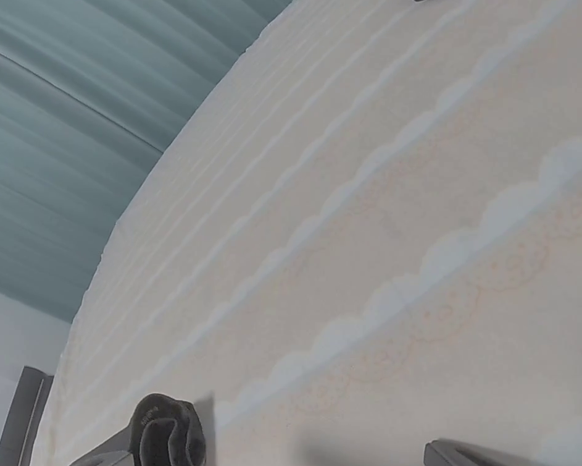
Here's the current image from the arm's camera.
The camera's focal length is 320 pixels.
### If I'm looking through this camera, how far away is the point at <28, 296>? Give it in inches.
73.4 in.

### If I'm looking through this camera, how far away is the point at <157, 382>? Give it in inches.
9.1 in.

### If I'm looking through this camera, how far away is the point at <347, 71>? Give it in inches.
11.0 in.

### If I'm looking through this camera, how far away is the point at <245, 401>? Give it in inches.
5.8 in.

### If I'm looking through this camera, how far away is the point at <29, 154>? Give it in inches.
54.5 in.

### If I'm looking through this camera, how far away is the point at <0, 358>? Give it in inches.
61.1 in.

